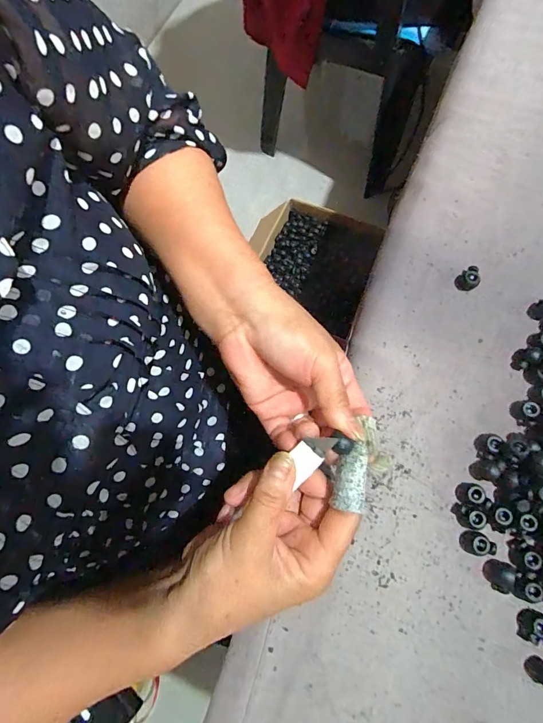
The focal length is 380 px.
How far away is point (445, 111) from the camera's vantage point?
0.377 metres

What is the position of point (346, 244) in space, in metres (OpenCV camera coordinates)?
(0.147, -0.228, 0.748)

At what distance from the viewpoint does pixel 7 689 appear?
0.752ft

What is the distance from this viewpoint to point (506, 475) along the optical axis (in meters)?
0.279

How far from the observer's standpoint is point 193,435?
33.0cm

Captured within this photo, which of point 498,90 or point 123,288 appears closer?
point 123,288

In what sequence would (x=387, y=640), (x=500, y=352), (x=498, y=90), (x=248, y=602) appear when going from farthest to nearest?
1. (x=498, y=90)
2. (x=500, y=352)
3. (x=387, y=640)
4. (x=248, y=602)

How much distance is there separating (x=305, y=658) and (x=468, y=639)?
0.114 meters

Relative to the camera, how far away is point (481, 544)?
0.272 metres

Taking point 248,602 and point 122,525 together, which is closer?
point 248,602

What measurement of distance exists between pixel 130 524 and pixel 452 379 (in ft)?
0.910

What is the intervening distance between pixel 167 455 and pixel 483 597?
0.251 metres

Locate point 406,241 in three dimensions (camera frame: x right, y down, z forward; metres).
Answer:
(0.121, -0.109, 0.346)

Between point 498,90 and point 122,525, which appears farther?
point 498,90

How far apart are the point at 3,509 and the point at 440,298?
33.0cm

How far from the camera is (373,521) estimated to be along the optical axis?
28.8 cm

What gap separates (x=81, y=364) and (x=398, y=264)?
26.6 centimetres

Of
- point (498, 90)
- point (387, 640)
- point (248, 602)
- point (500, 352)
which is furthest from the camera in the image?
point (498, 90)

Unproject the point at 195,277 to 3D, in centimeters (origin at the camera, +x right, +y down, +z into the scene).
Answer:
(-5.3, -5.9, 26.6)

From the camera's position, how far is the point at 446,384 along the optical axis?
1.015 ft

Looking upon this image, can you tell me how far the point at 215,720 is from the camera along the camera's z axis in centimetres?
26.2

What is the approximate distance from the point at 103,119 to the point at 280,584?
28.5 cm

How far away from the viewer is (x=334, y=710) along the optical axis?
0.262 metres
